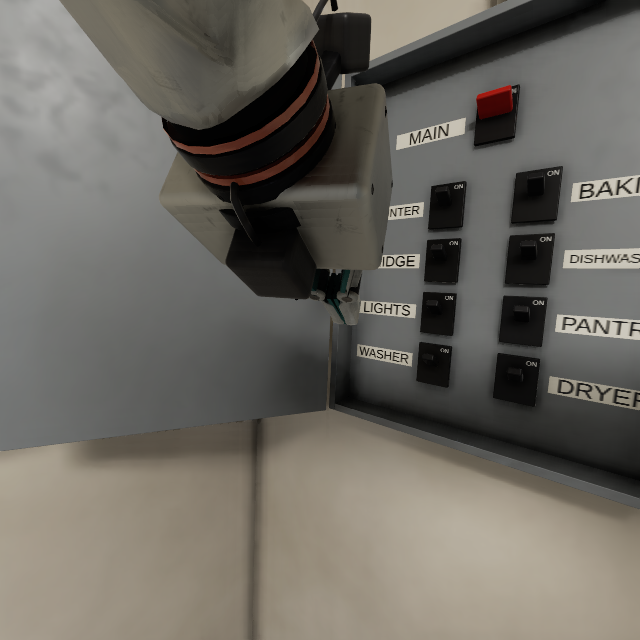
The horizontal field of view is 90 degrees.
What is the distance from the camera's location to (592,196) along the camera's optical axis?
30.8cm

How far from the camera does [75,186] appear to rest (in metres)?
0.318

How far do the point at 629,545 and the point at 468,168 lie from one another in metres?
0.448

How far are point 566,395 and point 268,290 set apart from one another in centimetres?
33.8

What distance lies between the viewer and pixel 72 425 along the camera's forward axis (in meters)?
0.339

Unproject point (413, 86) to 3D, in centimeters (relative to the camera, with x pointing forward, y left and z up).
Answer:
(40.6, -11.9, 29.6)

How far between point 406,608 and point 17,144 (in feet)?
2.551

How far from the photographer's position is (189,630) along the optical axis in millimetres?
614

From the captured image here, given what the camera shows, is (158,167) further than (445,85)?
No

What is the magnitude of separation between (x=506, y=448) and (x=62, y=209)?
0.522m

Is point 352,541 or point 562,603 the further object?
point 352,541

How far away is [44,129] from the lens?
304mm

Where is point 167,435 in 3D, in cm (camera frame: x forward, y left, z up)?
(54.0, 25.7, -19.5)

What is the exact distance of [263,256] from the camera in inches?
5.44

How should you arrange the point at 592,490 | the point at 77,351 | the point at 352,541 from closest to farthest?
the point at 592,490 → the point at 77,351 → the point at 352,541

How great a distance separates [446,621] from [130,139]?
749 millimetres

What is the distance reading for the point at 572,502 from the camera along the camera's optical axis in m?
0.371

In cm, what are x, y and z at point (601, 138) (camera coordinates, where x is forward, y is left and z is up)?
(30.2, -26.6, 17.1)

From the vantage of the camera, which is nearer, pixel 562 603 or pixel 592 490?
pixel 592 490

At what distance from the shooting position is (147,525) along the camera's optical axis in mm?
528

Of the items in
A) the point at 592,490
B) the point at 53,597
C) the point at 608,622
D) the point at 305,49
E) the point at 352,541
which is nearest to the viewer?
the point at 305,49

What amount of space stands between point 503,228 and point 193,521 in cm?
69.3

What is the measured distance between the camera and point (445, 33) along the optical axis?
345 millimetres
